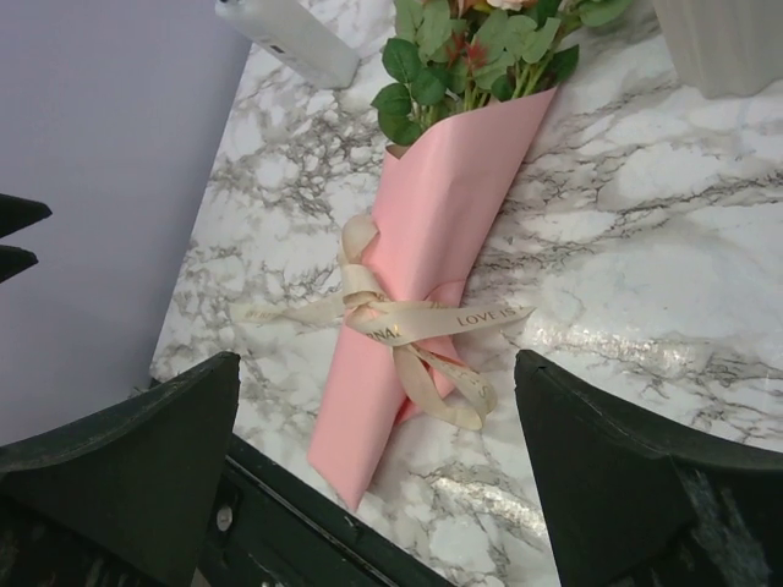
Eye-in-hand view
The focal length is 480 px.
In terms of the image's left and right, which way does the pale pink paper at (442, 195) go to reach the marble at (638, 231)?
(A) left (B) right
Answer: (B) right
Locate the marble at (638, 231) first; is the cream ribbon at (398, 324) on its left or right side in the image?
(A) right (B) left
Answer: (B) left
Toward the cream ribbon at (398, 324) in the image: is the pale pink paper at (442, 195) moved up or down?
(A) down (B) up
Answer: (A) down
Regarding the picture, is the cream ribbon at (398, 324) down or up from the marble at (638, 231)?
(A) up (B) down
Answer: (B) down
